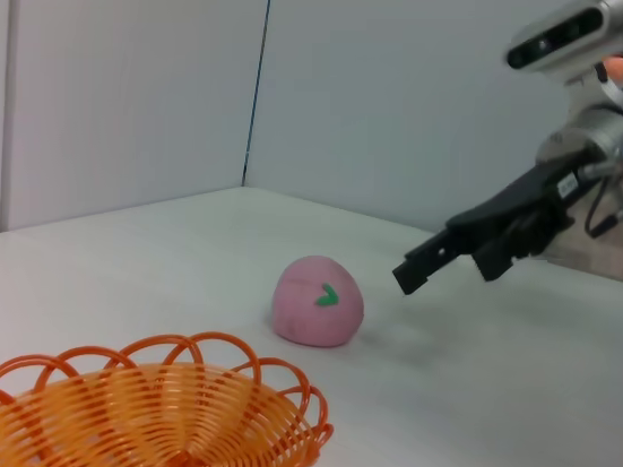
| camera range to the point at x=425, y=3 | 29.2 inches |
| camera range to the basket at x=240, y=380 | 12.8 inches |
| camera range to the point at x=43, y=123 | 22.1 inches |
